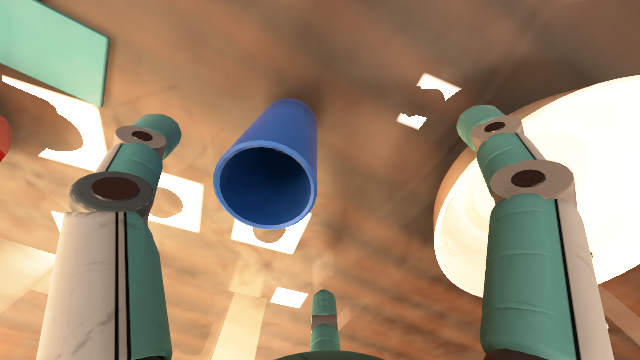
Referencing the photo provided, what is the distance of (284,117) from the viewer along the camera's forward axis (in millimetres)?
118

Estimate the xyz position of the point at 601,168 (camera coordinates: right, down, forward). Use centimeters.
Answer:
(22.1, -0.9, 18.5)

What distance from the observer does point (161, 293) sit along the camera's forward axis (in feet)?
0.216

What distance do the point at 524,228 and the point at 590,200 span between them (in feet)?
0.703

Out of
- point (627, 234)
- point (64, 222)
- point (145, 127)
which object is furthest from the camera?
point (627, 234)

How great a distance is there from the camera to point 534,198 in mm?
72

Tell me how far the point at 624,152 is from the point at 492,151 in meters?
0.170

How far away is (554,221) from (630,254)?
220 mm

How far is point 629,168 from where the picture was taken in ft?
0.586

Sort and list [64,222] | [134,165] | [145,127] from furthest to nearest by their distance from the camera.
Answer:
1. [145,127]
2. [134,165]
3. [64,222]

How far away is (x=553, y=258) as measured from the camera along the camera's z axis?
2.31 inches

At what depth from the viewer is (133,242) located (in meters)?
0.068

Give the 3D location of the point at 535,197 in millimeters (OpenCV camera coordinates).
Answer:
(66, 5, 72)

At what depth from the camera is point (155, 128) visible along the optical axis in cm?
11.9

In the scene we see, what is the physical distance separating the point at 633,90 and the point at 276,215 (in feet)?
0.693

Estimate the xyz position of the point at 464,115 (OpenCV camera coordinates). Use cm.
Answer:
(8.2, -3.7, 13.3)

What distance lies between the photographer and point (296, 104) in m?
0.154

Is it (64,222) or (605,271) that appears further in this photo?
(605,271)

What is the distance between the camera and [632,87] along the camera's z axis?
0.129m

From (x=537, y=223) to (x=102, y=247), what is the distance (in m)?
0.120

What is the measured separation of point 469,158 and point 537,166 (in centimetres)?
6.9

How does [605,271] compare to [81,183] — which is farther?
[605,271]

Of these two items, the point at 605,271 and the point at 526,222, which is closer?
the point at 526,222
